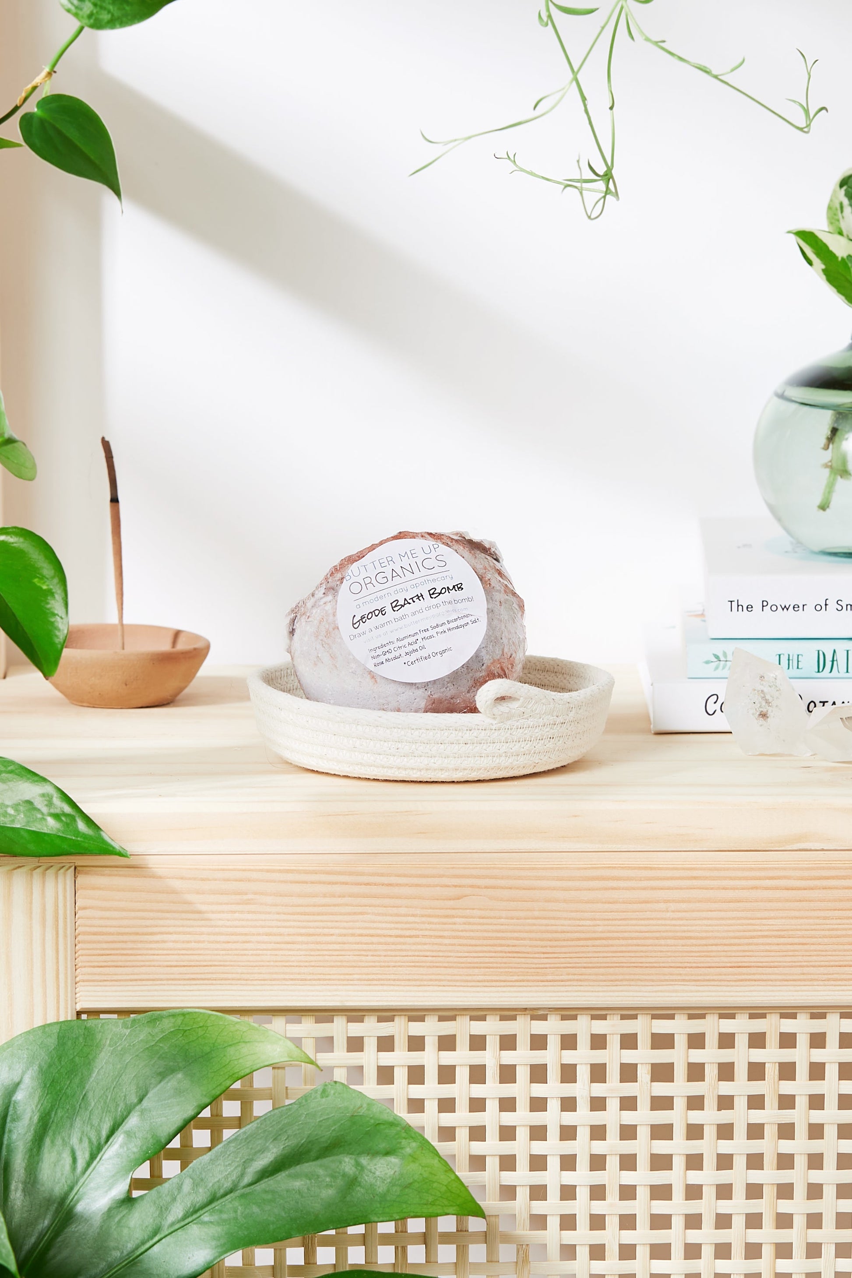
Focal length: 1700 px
(1) Measured side to side, is the geode bath bomb located at <410, 625> larger than 5 centimeters? (yes/no)
Solution: yes
(2) what length is the white cotton rope dish located at <442, 739>
Tell me briefly.
Solution: 12.9 centimeters or so.
(3) How much distance separates the camera from the white cotton rope dish located at <442, 739>? Answer in a sentence.
Solution: I'd estimate 62.7 centimeters.
